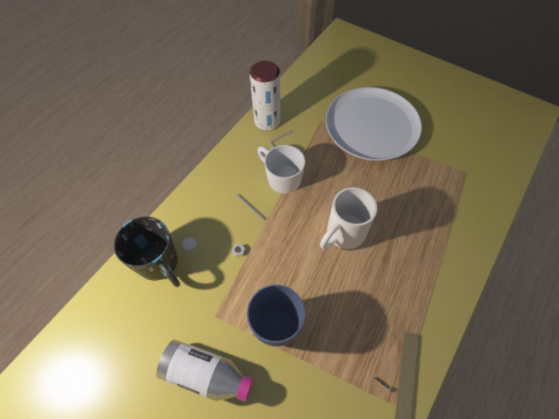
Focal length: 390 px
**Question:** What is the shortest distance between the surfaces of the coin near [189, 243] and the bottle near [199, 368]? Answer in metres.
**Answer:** 0.152

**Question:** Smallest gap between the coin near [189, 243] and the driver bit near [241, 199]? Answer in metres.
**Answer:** 0.108

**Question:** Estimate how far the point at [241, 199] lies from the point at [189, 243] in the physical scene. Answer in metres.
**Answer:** 0.121

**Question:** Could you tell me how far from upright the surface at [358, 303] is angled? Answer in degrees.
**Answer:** 90

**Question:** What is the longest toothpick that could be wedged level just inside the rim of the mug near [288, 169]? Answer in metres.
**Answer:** 0.067

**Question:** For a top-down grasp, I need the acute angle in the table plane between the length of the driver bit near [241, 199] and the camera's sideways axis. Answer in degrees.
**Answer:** 45

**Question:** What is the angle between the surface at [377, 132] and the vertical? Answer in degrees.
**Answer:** 90

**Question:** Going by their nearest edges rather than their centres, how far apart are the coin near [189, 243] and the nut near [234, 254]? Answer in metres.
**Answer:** 0.064

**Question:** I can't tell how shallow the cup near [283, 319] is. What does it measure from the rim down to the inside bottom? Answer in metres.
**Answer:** 0.077

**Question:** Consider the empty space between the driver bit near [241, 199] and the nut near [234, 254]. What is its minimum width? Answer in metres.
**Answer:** 0.061

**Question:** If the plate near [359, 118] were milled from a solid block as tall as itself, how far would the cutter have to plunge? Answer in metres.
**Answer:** 0.012

